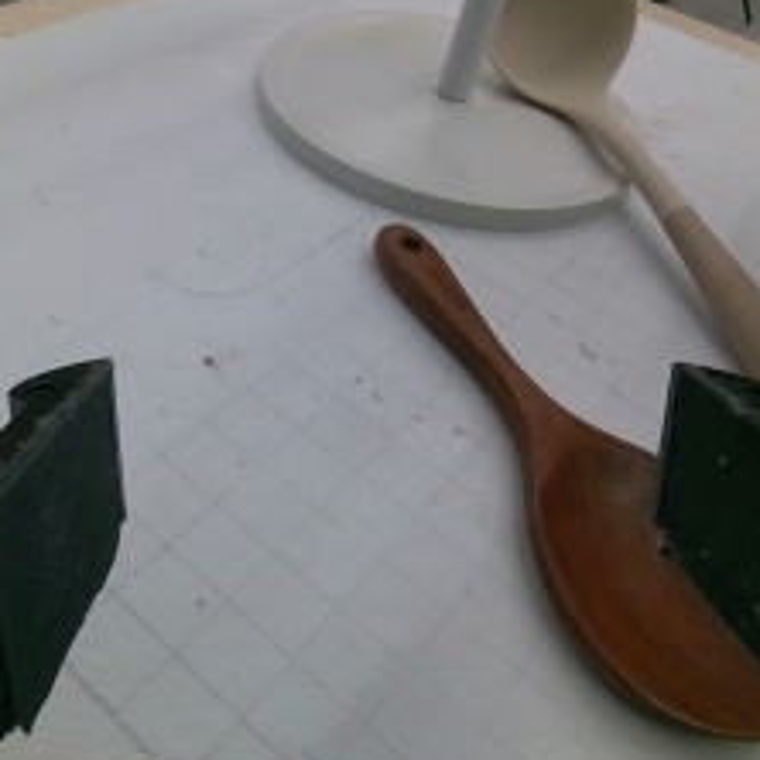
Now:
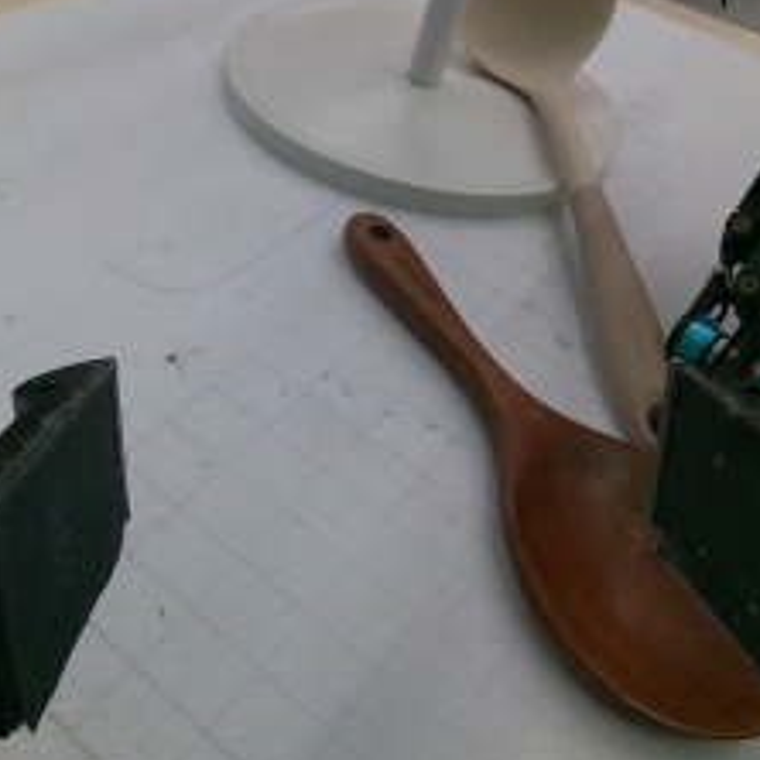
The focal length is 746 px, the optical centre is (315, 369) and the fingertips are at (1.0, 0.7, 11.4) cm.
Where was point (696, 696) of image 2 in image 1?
[717, 698]
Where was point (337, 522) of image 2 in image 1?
[367, 521]
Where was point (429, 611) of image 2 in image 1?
[457, 609]
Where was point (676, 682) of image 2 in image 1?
[697, 684]
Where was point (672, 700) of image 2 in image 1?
[694, 700]
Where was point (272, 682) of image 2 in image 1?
[305, 673]
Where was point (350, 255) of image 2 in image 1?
[381, 265]
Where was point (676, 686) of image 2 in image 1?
[697, 687]
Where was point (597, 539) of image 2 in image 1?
[620, 544]
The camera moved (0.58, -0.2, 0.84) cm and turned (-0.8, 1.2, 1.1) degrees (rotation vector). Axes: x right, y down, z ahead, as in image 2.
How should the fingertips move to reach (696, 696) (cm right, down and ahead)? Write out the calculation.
In image 1: (717, 698)
Lens distortion: small
Without the rotation = (717, 698) rotated by (0.8, -1.2, -1.1) degrees = (701, 675)
Parallax in y = 675 − 696 = -21 px
Pixels from centre = 675 − 369 = 306 px
Depth = (focal length × move down − pixels from centre × move ahead) ÷ parallax = (746 × (-0.2) − 306 × 0.84) ÷ (-21) = (-149.2 − 257.04) ÷ (-21) = -406.24 ÷ (-21) = 19.3 cm
Right of the camera ≈ 10.0 cm
Down from the camera ≈ 8.6 cm
From the fingertips = (right, down, depth) − fingertips = (10.0, 8.6, 19.3) − (1.0, 0.7, 11.4) = (9.0, 7.9, 7.9) cm
Between the fingers? no
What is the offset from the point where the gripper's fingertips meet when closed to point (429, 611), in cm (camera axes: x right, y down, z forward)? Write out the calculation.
In image 1: (457, 609)
Lens distortion: small
Without the rotation = (457, 609) rotated by (0.8, -1.2, -1.1) degrees = (445, 594)
Parallax in y = 594 − 611 = -17 px
Pixels from centre = 594 − 369 = 225 px
Depth = (focal length × move down − pixels from centre × move ahead) ÷ parallax = (746 × (-0.2) − 225 × 0.84) ÷ (-17) = (-149.2 − 189) ÷ (-17) = -338.2 ÷ (-17) = 19.9 cm
Right of the camera = (x − centre x) × depth ÷ focal length = (429 − 315) × 19.9 ÷ 746 = 3.0 cm
Down from the camera = (y − centre y) × depth ÷ focal length = (611 − 369) × 19.9 ÷ 746 = 6.5 cm
From the fingertips = (right, down, depth) − fingertips = (3.0, 6.5, 19.9) − (1.0, 0.7, 11.4) = (2.0, 5.8, 8.5) cm
Between the fingers? no
